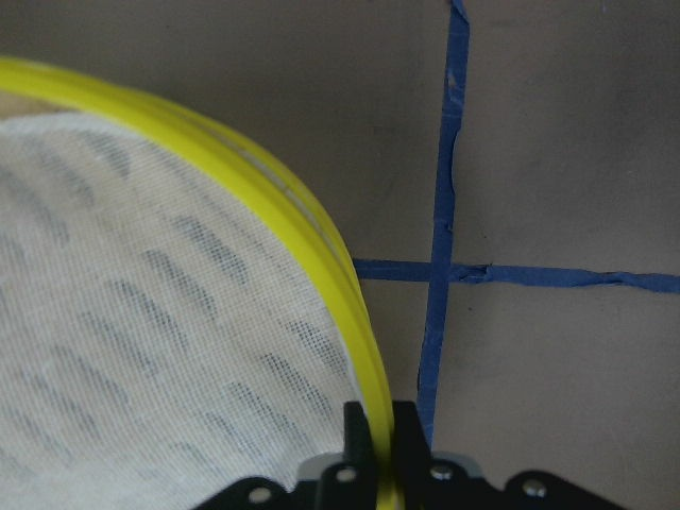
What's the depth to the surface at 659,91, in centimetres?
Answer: roughly 23.6 cm
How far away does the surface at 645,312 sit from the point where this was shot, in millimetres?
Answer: roughly 256 mm
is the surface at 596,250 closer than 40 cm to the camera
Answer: yes
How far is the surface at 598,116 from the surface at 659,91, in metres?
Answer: roughly 0.031 m
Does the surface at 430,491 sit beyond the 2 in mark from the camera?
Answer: yes
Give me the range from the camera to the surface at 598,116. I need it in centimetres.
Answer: roughly 23.7 cm
